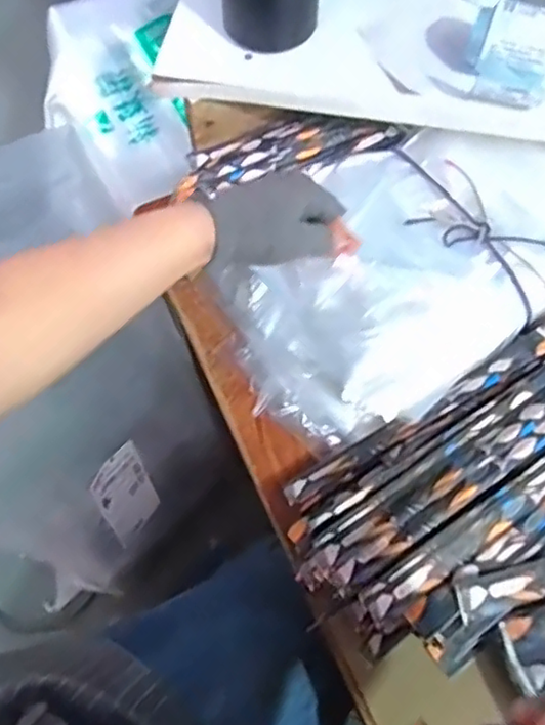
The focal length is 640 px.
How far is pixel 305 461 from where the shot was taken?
0.509 meters

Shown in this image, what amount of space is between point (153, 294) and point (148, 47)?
0.695m

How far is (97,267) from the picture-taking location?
1.243 ft

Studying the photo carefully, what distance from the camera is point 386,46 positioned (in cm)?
52.9

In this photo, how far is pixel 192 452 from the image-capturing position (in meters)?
0.856

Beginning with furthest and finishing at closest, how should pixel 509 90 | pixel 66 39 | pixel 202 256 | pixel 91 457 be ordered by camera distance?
pixel 66 39 → pixel 91 457 → pixel 509 90 → pixel 202 256

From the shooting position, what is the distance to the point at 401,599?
43.2cm

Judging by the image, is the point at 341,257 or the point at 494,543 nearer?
the point at 494,543

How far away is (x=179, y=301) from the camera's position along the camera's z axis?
1.859 feet

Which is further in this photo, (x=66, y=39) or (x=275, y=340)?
(x=66, y=39)

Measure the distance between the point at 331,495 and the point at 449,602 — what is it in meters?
0.104

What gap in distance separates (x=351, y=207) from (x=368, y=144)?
85 millimetres

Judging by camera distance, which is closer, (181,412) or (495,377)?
(495,377)

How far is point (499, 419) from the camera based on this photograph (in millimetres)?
479

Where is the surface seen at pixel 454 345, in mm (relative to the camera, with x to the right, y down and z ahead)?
(144, -15, 509)

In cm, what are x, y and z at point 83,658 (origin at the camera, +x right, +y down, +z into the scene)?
(-13.8, 21.4, 48.0)

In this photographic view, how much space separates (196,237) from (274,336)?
5.51 inches

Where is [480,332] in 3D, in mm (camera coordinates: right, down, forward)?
(166, -25, 512)

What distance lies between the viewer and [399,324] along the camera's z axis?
1.626 feet

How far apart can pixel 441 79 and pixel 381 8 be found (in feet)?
0.315

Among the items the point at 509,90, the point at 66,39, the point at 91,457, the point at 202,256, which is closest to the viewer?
the point at 202,256

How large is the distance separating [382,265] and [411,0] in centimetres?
26.0

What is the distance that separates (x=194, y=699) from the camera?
0.495m
